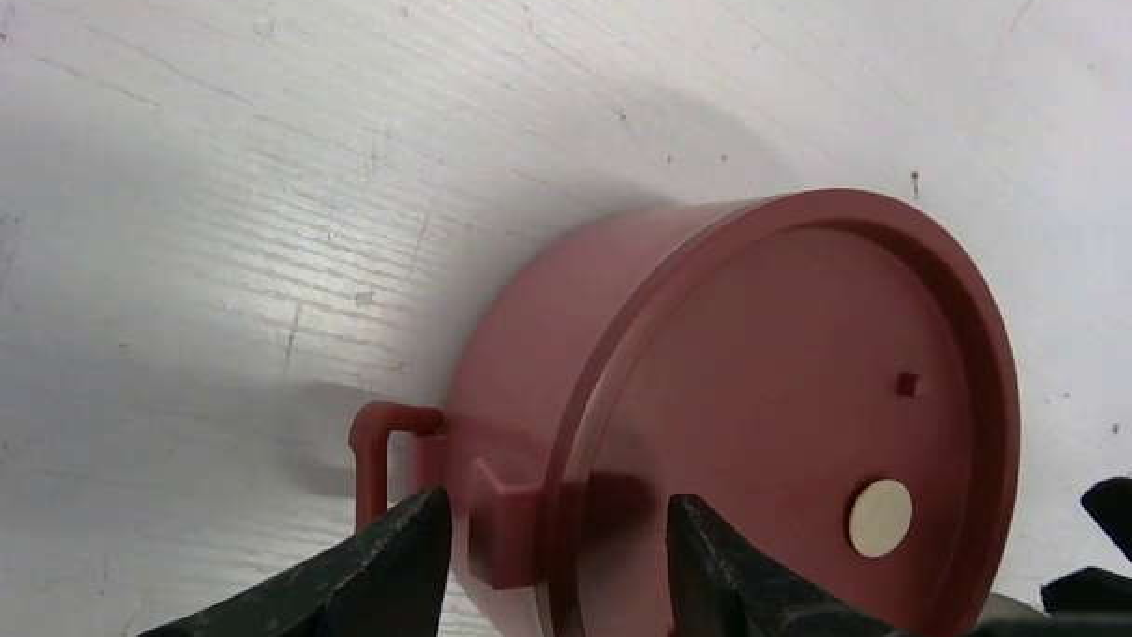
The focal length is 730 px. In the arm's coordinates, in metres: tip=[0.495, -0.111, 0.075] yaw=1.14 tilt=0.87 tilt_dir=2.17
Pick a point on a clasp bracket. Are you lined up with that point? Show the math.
Clasp bracket: pixel (499, 520)
Going straight down, the gripper lands at: (555, 508)
Error right in the image ≈ -0.016 m
Error up in the image ≈ 0.001 m
Image right, in the arm's axes = (cos(yaw), sin(yaw)) = (cos(1.14), sin(1.14)) = (0.418, 0.909)
Image up, in the arm's axes = (-sin(yaw), cos(yaw)) = (-0.909, 0.418)
Move = error right * image right + error up * image up = -0.016 * (0.418, 0.909) + 0.001 * (-0.909, 0.418) = (-0.008, -0.014) m
Goal = tip + move = (0.495, -0.111) + (-0.008, -0.014) = (0.487, -0.125) m
Distance to move = sqrt((-0.008)^2 + (-0.014)^2) = 0.016 m
Lined up (within 0.02 m)? 0.016 < 0.02, so yes
